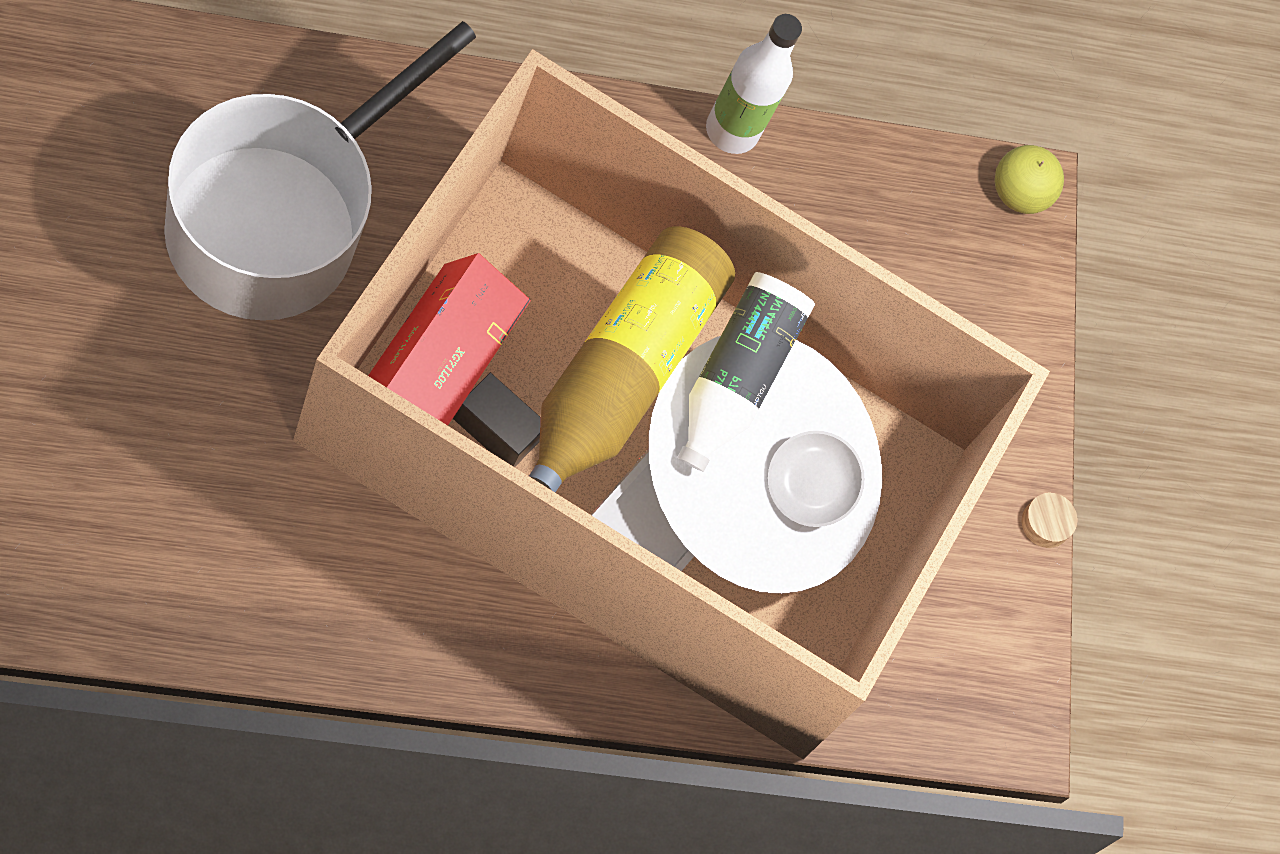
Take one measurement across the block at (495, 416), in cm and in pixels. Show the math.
Actual size ≈ 8.4 cm
Edges: (469, 393), (531, 449)
Apparent size = √((531 - 469)² + (449 - 393)²) = 84 px
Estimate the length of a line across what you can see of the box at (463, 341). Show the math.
Actual size ≈ 9.4 cm
Edges: (414, 308), (491, 359)
Apparent size = √((491 - 414)² + (359 - 308)²) = 92 px
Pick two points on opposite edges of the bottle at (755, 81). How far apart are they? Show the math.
Actual size ≈ 5.9 cm
Edges: (732, 69), (782, 95)
Apparent size = √((782 - 732)² + (95 - 69)²) = 56 px
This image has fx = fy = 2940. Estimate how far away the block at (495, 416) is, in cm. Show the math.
Distance = focal length × actual size / apparent size = 2940 × 8.4 / 84 = 294.0 cm
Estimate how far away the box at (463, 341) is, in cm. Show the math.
Distance = focal length × actual size / apparent size = 2940 × 9.4 / 92 = 300.4 cm
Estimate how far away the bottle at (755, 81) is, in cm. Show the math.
Distance = focal length × actual size / apparent size = 2940 × 5.9 / 56 = 309.8 cm
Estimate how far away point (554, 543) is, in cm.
280.2
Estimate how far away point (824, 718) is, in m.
2.81
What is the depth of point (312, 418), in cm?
285.8
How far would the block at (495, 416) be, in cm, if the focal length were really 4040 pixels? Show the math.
Distance = focal length × actual size / apparent size = 4040 × 8.4 / 84 = 404.0 cm
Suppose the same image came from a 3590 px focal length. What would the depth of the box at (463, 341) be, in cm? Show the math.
Distance = focal length × actual size / apparent size = 3590 × 9.4 / 92 = 366.8 cm
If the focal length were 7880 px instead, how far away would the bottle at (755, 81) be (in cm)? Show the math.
Distance = focal length × actual size / apparent size = 7880 × 5.9 / 56 = 830.2 cm
